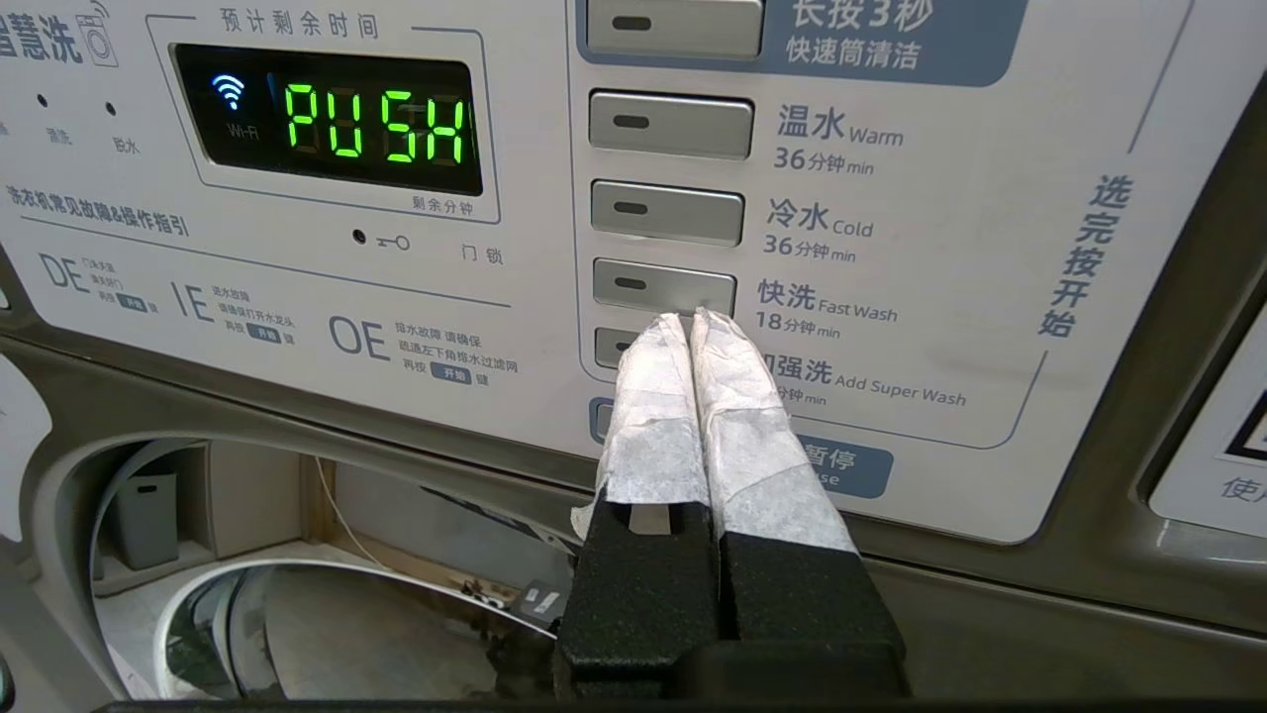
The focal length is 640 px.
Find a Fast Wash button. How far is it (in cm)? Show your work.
Pixel: (662, 287)
Edges: (593, 280), (735, 299)
Apparent size = √((735 - 593)² + (299 - 280)²) = 143 px
Physical size ≈ 3.4 cm
Depth = focal length · physical size / apparent size = 640 · 3.4 / 143 = 15.2 cm
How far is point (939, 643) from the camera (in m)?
0.17
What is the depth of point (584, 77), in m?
0.13
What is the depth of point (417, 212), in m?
0.16
